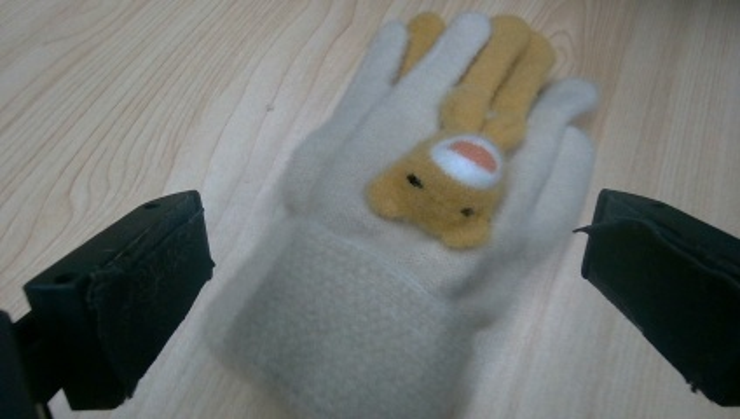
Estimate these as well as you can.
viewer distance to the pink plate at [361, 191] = not in view
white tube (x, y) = not found
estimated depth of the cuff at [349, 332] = 11 cm
